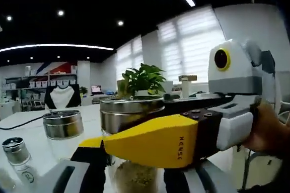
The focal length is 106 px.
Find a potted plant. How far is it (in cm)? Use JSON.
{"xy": [143, 79], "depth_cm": 84.0}
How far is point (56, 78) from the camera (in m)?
3.87
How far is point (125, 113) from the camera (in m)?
0.07
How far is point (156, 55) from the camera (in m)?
2.77
